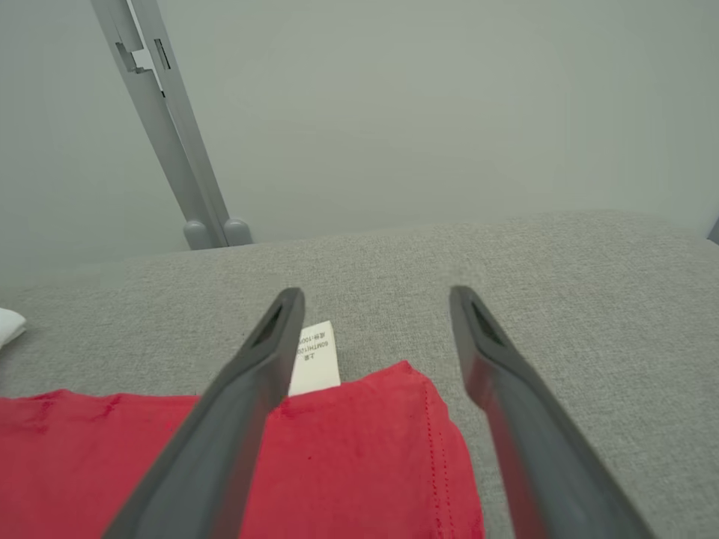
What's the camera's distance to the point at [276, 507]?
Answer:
approximately 14.8 cm
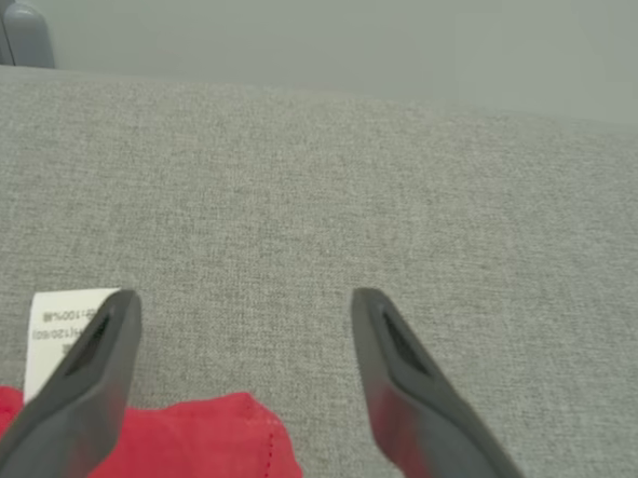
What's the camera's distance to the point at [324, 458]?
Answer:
approximately 15.6 cm
